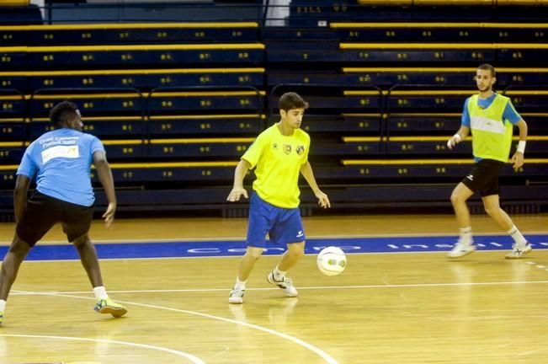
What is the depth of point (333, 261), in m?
14.122
